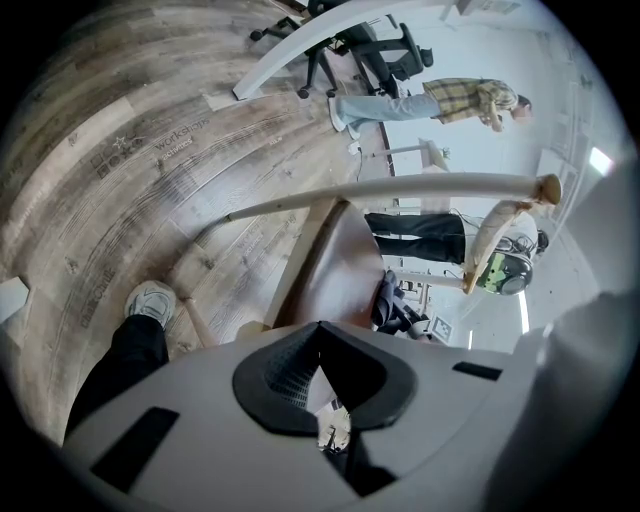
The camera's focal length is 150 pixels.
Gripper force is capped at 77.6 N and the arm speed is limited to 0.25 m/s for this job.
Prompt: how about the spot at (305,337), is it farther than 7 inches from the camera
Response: No

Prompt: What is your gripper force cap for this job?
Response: 77.6 N

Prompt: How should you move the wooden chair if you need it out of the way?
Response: Grip its frame firmly and move it slowly.

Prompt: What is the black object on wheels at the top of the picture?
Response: It is a black office chair.

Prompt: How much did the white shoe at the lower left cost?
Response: I can't tell from the photo.

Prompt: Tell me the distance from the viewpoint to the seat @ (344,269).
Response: 7.7 inches

